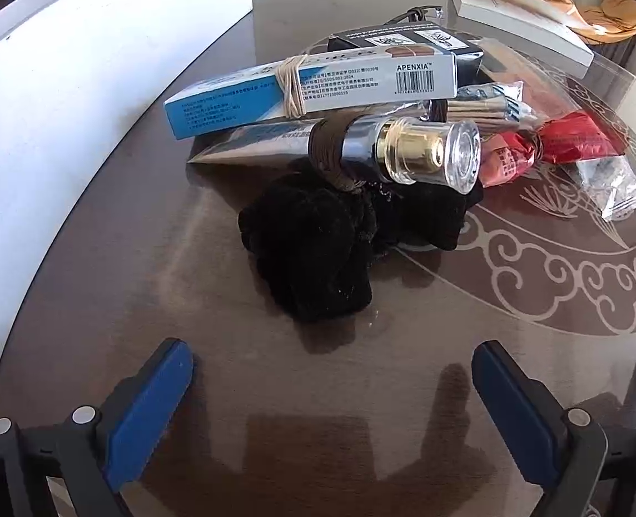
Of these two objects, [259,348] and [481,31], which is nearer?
[259,348]

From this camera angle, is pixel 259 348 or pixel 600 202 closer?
pixel 259 348

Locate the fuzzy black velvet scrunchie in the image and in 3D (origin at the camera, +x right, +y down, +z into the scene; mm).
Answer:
(316, 250), at (-1, -2, 100)

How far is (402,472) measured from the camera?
0.099m

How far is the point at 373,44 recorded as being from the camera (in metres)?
0.179

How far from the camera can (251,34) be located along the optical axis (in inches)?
10.19

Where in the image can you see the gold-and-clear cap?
(421,152)

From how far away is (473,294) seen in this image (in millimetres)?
135

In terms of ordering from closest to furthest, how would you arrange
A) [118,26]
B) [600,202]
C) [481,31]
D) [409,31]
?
[118,26] → [600,202] → [409,31] → [481,31]

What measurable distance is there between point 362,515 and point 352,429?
0.033 m

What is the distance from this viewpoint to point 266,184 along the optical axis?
6.38 inches

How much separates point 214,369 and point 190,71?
221mm

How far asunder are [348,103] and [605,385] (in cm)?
18.2

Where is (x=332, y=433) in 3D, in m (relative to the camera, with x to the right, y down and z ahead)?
(0.004, 0.060, 0.107)

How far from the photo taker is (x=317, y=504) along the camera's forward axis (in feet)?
0.306

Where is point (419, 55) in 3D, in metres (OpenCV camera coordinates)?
(0.044, -0.089, 0.127)

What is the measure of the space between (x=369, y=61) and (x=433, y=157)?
7.5 centimetres

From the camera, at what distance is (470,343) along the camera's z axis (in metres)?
0.123

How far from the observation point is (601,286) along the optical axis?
5.39 inches
